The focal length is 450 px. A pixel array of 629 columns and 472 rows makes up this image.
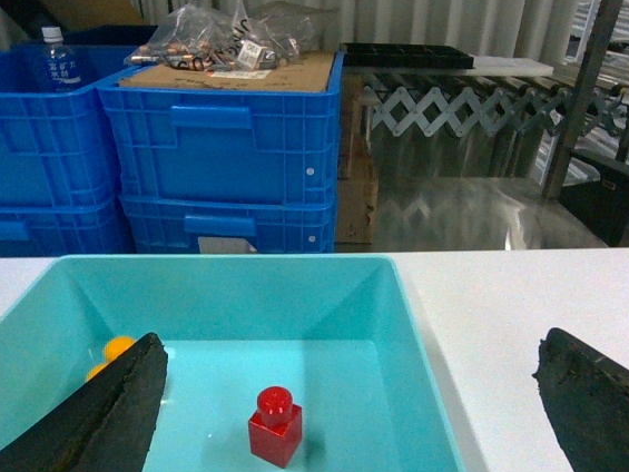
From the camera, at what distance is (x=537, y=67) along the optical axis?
5.439 feet

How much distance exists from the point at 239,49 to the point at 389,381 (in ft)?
2.02

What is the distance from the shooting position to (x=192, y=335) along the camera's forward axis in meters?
0.45

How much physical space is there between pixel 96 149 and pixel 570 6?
6.890ft

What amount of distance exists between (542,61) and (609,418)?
93.81 inches

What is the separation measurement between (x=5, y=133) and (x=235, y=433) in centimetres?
48.6

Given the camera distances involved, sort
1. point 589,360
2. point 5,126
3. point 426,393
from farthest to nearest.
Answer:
point 5,126 > point 426,393 > point 589,360

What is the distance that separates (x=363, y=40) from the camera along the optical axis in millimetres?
2001

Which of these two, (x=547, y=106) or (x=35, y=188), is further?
(x=547, y=106)

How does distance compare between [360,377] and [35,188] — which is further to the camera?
[35,188]

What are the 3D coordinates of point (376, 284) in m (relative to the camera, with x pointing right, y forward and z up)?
(0.059, 0.430, -0.047)

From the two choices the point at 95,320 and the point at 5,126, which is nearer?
the point at 95,320

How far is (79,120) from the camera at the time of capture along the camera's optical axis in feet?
1.87

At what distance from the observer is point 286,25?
2.748 feet

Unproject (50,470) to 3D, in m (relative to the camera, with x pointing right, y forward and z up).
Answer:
(-0.037, 0.062, -0.033)

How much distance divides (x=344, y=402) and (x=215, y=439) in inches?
4.47

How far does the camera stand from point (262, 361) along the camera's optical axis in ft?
1.42

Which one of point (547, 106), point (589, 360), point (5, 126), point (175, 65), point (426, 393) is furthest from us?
point (547, 106)

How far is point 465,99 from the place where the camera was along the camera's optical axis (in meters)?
1.49

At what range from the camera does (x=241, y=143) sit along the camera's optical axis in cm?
60.1

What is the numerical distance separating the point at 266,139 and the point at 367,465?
412mm

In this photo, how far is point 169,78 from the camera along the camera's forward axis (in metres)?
0.68

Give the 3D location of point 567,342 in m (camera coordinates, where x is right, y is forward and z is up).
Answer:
(0.053, 0.095, -0.023)
